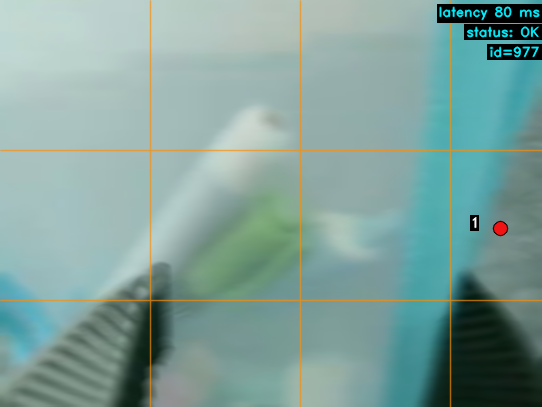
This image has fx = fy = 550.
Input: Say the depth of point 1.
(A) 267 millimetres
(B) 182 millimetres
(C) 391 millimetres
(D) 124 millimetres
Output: A
